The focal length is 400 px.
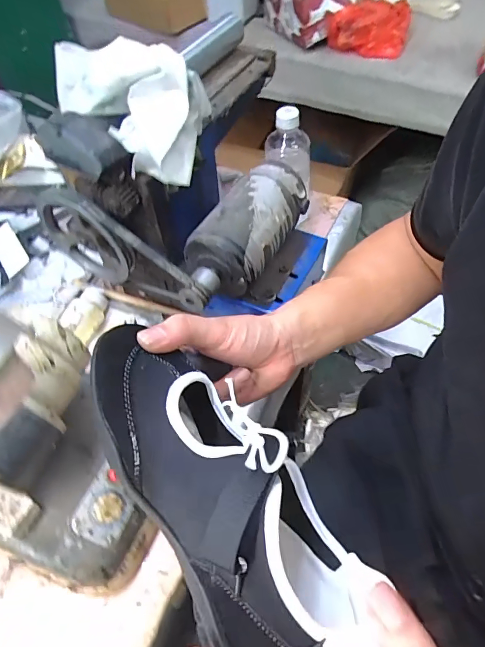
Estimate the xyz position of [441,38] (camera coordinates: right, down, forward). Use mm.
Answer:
(506, -722, 1005)

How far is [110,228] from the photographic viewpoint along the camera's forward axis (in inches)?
15.60

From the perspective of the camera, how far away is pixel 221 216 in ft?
1.39

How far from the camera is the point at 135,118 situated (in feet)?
1.31

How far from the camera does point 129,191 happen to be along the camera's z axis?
40.5cm

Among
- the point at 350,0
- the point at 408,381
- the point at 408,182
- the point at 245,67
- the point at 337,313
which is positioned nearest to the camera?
the point at 337,313

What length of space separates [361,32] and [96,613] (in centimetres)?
118.4

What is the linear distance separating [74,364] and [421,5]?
1282 millimetres

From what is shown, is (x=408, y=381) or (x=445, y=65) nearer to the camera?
(x=408, y=381)

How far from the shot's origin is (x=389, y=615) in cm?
18.1

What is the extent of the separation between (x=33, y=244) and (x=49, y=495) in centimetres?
44.4

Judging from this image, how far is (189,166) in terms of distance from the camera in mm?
412

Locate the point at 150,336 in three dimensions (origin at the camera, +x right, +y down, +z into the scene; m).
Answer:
(-0.062, 0.009, 0.268)

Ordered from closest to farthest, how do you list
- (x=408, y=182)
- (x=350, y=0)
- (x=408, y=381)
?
(x=408, y=381) → (x=350, y=0) → (x=408, y=182)

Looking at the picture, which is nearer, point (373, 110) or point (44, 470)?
point (44, 470)

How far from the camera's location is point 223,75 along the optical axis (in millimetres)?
521

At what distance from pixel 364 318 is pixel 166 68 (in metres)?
0.29

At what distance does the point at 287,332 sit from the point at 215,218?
16.2 centimetres

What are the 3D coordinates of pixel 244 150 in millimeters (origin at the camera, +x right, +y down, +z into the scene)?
(8, -594, 1363)

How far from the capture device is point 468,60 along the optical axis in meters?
1.00

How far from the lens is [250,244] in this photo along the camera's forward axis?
415 mm

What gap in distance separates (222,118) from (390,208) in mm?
1036
